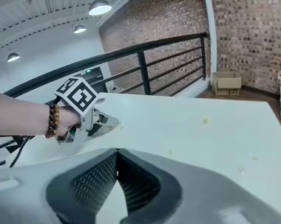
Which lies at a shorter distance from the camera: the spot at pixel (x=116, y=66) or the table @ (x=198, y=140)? the table @ (x=198, y=140)
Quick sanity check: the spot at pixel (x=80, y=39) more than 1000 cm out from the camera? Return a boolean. false
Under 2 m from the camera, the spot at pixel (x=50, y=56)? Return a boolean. false
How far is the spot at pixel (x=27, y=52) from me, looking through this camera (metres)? 2.955 m
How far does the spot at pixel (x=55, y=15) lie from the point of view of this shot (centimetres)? 220.1 cm
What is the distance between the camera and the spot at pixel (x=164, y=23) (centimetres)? 215.7 cm
